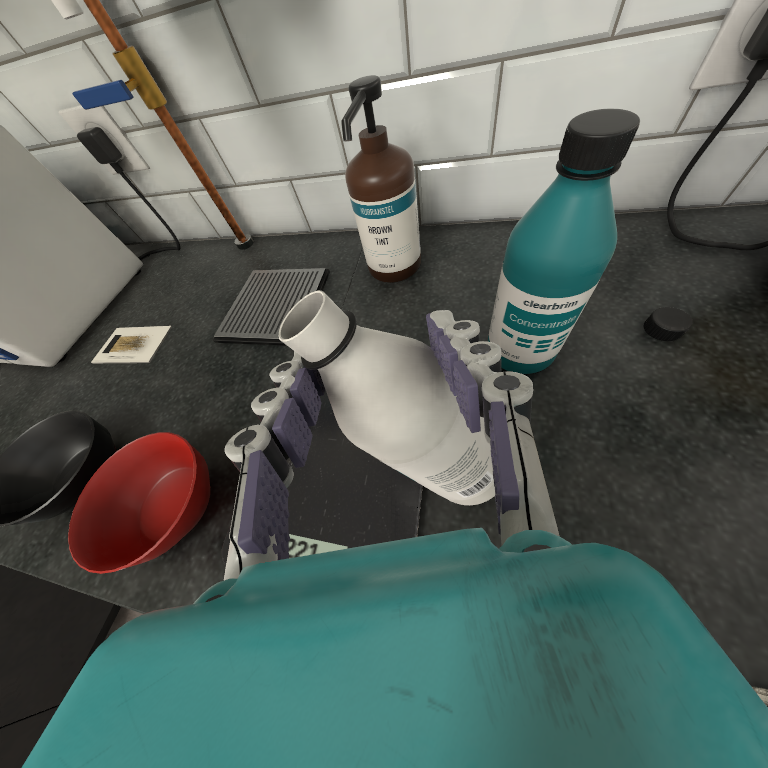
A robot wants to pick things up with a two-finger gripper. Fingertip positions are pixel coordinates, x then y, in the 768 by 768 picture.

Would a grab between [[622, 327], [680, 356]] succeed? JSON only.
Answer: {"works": false, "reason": "slips"}

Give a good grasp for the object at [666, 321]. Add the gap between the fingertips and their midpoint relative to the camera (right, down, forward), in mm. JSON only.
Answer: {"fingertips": [[635, 314], [694, 341]], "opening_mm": 56, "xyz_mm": [295, -60, 303]}

